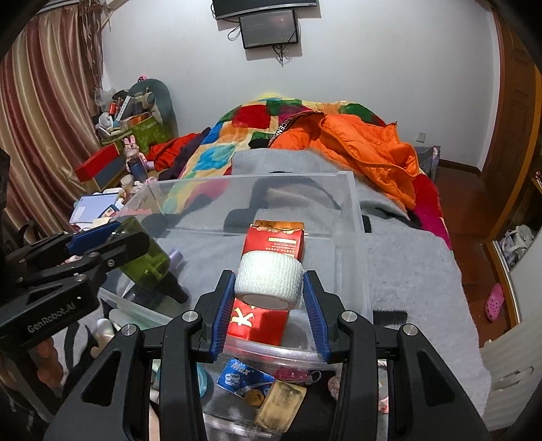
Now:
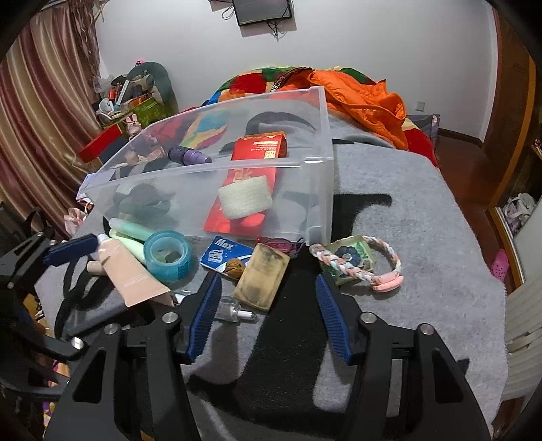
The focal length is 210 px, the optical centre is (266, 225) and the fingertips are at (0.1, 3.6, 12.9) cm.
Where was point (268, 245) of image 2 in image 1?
[287, 377]
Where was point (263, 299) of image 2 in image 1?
[282, 425]
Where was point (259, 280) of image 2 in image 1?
[278, 412]
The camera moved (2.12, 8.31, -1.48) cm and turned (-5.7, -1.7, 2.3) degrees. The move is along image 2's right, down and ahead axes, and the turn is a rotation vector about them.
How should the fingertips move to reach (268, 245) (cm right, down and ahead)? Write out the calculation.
In image 1: (287, 377)
Lens distortion: too large to triangulate
Depth ≈ 14.9 cm
Right of the camera = (x - centre x) · depth / focal length = (268 - 266) · 14.9 / 210 = 0.1 cm
Down from the camera = (y - centre y) · depth / focal length = (245 - 225) · 14.9 / 210 = 1.4 cm
From the fingertips = (right, down, depth) - fingertips = (0.1, 1.4, 14.9) - (0.1, 3.6, 12.9) = (0.0, -2.2, 2.0) cm
Would closing now pinch that exact spot? no
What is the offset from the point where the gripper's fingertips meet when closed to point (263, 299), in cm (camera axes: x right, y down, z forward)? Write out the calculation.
In image 1: (282, 425)
Lens distortion: too large to triangulate
Depth ≈ 12.2 cm
Right of the camera ≈ -0.2 cm
Down from the camera ≈ 4.5 cm
From the fingertips = (right, down, depth) - fingertips = (-0.2, 4.5, 12.2) - (0.1, 3.6, 12.9) = (-0.3, 0.9, -0.7) cm
Would closing now pinch that exact spot? yes
